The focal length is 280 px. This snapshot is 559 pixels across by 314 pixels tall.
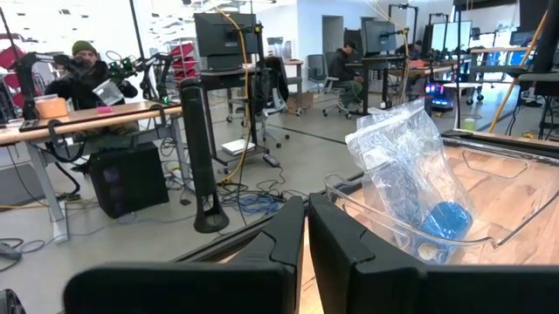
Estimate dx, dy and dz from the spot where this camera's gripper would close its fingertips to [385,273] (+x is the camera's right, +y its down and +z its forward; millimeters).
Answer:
(8, 1, -61)

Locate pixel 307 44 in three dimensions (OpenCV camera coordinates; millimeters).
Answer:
(453, -2062, 5031)

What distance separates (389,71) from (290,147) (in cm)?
168.3

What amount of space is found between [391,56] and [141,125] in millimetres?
3028

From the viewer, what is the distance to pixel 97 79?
2.02 meters

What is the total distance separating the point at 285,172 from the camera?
9.296ft

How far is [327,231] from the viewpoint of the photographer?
7.9 cm

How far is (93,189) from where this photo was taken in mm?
2600

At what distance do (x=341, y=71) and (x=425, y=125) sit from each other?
4024 mm

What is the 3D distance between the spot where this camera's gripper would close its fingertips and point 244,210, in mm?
2134

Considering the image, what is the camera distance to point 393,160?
33.7 centimetres

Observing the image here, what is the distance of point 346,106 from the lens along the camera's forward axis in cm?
443.3

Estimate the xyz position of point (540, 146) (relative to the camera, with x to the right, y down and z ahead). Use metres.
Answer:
(0.584, -0.029, 0.632)

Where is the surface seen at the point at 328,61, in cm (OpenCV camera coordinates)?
(75.2, -156.5, 449.9)

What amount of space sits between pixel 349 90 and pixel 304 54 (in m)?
1.29

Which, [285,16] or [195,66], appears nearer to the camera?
[195,66]

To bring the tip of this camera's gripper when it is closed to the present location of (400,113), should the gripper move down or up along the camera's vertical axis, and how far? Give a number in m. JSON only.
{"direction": "up", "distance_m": 0.081}

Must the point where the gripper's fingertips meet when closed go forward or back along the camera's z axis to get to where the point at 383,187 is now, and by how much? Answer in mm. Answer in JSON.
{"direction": "forward", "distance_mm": 198}

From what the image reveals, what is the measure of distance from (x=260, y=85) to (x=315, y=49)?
8.374 feet

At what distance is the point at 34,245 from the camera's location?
1.94m

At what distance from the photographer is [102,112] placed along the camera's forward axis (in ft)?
6.54

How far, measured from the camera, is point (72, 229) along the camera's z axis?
6.904ft

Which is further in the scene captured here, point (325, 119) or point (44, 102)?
point (325, 119)

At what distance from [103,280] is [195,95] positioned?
1.72 m

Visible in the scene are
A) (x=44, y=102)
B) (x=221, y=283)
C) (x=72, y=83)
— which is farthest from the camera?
(x=72, y=83)

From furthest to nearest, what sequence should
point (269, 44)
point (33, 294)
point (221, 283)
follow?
point (269, 44)
point (33, 294)
point (221, 283)

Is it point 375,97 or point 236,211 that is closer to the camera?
point 236,211
